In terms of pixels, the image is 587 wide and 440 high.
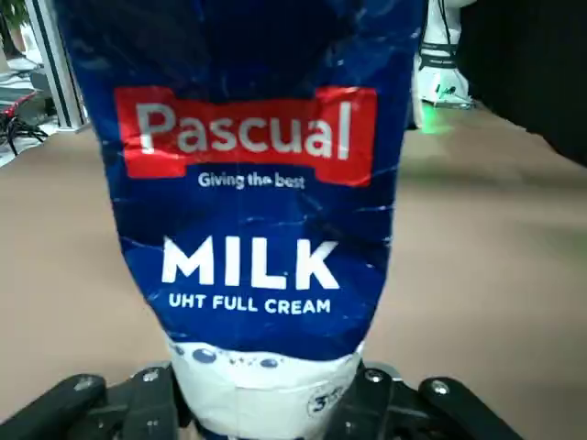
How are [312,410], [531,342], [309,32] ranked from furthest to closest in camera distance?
[531,342]
[312,410]
[309,32]

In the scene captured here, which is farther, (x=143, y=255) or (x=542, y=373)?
(x=542, y=373)

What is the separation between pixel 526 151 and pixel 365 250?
37.59 inches

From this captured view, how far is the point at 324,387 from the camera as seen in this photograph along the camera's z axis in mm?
84

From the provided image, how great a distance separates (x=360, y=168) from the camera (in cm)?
7.0

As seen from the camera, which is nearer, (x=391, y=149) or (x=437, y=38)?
(x=391, y=149)

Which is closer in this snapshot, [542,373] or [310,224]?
[310,224]

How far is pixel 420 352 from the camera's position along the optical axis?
13.37 inches

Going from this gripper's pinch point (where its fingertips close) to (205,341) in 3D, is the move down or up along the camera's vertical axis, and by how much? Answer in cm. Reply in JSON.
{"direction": "up", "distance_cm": 2.4}

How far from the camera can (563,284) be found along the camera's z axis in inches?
17.24

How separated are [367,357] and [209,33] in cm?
32.3

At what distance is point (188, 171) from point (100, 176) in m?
0.618

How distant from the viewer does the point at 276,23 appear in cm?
6.2

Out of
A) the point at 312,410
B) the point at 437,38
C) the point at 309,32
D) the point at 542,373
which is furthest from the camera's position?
the point at 437,38

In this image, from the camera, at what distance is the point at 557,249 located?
50.1cm

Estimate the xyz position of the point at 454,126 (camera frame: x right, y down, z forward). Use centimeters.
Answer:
(44.2, -27.2, 98.1)

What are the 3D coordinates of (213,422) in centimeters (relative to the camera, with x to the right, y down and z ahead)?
(-2.1, 5.0, 8.9)

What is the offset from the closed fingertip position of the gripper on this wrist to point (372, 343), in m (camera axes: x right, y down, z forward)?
(0.084, 0.065, 0.190)

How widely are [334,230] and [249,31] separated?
4.1 cm

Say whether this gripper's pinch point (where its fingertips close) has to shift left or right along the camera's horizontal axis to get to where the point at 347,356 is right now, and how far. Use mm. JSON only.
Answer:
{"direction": "right", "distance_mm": 21}

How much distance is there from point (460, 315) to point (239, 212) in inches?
14.79

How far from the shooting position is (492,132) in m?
0.963

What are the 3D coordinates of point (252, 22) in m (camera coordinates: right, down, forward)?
(-0.007, -0.035, 0.061)

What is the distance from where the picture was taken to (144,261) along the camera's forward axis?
7.7cm

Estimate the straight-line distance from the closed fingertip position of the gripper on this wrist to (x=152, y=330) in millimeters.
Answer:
232

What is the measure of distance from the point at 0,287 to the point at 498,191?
75.3cm

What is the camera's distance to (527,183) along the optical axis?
2.258 feet
